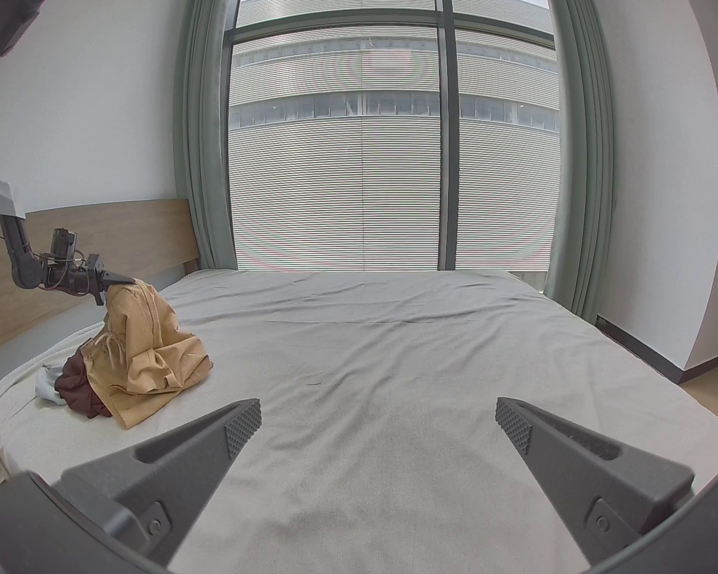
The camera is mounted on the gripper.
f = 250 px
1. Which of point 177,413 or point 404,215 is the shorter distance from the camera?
Point 177,413
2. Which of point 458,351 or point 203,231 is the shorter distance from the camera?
Point 458,351
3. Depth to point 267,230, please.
160 centimetres
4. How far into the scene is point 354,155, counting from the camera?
143 centimetres
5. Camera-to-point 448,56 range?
108 centimetres
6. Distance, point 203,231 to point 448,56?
185 centimetres
